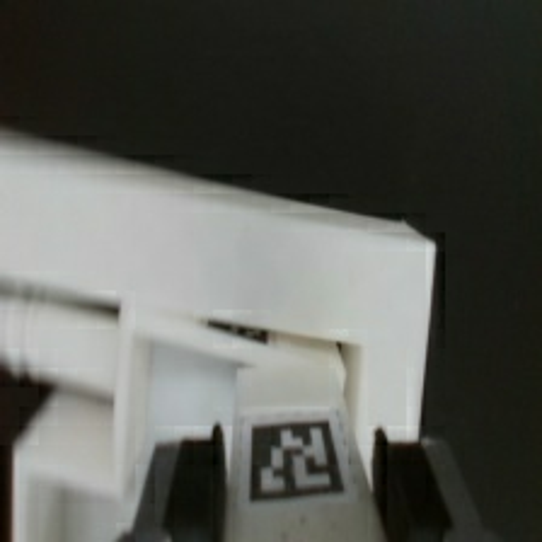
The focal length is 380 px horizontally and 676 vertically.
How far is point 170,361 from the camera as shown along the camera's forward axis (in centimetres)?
14.2

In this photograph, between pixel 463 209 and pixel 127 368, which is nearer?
pixel 127 368

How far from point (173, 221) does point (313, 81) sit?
58mm

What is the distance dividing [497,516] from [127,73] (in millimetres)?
171

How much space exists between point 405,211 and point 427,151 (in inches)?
0.56

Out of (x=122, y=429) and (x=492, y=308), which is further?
(x=492, y=308)

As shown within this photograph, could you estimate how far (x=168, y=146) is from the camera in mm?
136

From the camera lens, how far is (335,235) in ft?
0.37

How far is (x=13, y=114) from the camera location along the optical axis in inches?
5.23

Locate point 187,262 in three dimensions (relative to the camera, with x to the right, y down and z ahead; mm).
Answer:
(-26, -1, 112)

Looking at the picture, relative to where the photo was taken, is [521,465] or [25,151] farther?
[521,465]

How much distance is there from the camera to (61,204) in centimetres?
10.9

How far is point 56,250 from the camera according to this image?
11.0 cm

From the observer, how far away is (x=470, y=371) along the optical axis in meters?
0.15

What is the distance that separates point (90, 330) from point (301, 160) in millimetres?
78

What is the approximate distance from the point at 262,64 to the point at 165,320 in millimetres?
60

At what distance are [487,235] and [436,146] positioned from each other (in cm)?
2.8

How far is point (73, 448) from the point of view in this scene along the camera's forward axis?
126 mm

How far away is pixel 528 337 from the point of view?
148mm

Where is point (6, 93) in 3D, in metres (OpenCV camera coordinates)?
(-0.093, -0.034, 0.132)

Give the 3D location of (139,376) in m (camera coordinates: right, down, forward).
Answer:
(-0.046, 0.021, 0.128)
